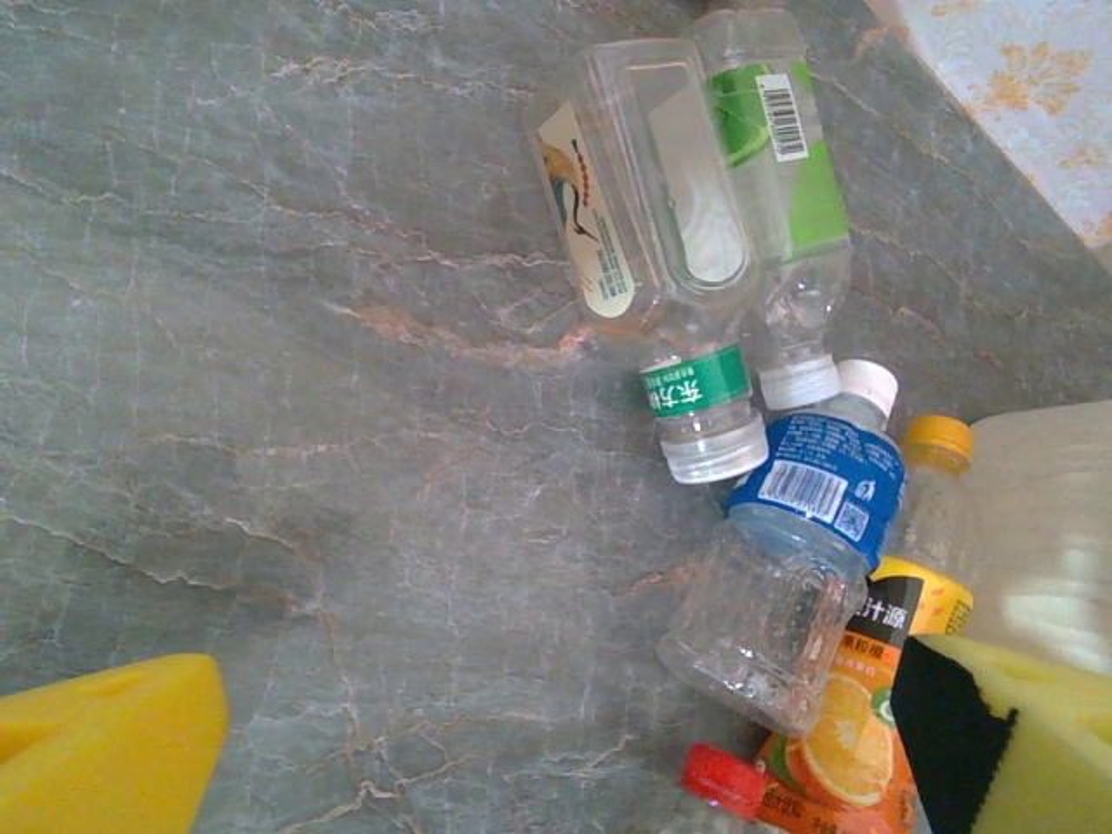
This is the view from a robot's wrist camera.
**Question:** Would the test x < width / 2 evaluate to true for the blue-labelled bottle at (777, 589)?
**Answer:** no

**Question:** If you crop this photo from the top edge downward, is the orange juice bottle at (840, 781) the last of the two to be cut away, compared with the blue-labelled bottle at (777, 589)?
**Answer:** yes

